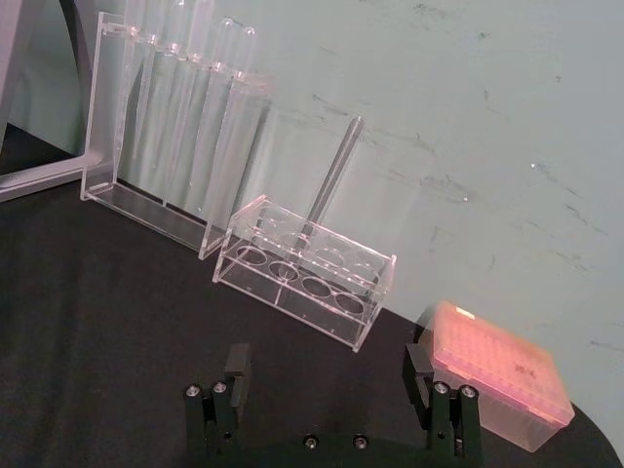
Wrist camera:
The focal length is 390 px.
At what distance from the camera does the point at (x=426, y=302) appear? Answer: 41.8 cm
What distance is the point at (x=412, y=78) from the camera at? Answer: 34.2 cm
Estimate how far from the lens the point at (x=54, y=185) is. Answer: 40.4 cm
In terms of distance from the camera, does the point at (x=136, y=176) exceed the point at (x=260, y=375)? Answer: Yep
